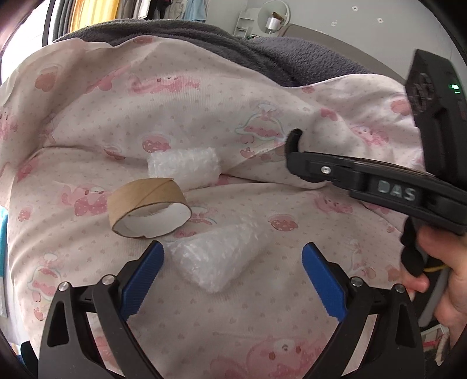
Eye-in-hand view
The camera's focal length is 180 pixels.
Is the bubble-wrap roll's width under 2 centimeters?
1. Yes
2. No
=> 2
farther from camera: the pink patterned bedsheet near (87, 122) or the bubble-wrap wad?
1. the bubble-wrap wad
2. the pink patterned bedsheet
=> 2
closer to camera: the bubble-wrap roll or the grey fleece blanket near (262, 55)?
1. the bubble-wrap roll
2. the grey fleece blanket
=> 1
